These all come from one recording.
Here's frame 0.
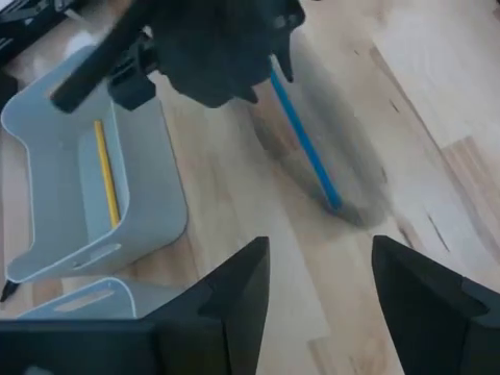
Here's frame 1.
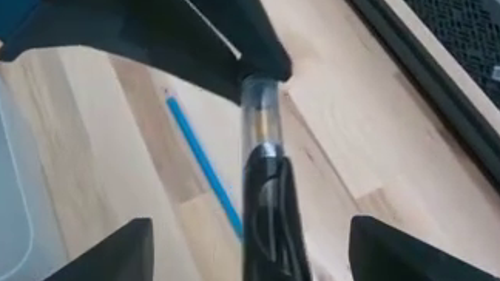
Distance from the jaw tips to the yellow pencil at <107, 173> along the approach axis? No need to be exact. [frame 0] Estimated 25 centimetres.
